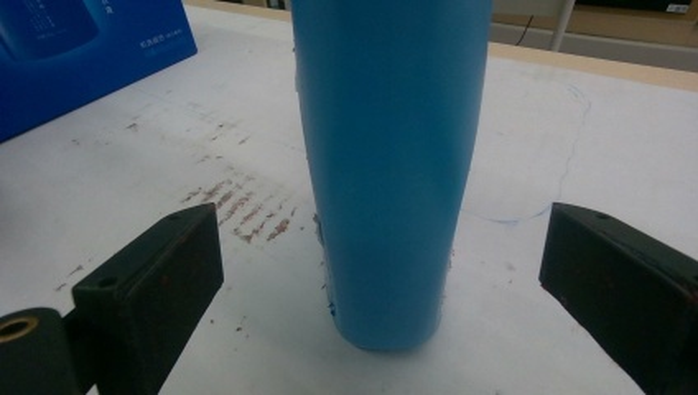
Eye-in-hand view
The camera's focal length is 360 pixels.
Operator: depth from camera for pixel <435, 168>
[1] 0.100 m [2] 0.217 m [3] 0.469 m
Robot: 1
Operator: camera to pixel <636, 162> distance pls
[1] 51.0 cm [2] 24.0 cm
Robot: 2
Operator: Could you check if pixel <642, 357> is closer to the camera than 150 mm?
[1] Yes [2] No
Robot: 1
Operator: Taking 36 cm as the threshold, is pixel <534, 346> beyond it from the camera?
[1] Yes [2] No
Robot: 2
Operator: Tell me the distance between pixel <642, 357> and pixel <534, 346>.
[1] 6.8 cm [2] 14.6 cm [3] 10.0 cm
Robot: 3
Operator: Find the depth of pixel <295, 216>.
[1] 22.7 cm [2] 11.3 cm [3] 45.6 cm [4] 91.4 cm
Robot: 1
